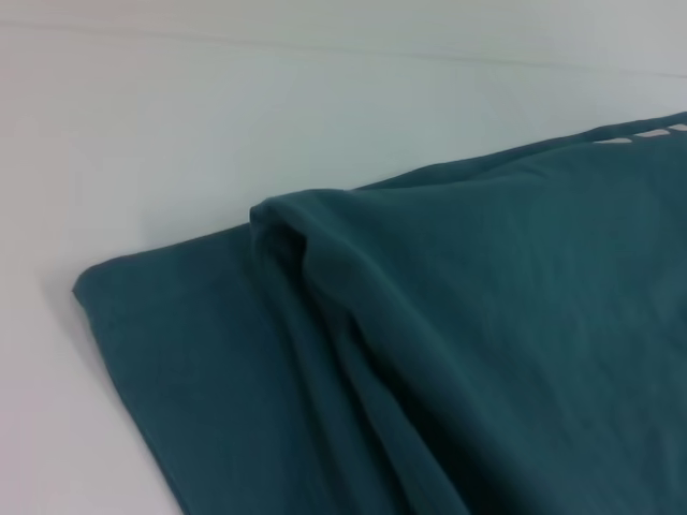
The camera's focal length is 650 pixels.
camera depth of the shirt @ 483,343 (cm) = 26.9
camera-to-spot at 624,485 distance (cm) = 25.2
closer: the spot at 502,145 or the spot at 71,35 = spot at 71,35
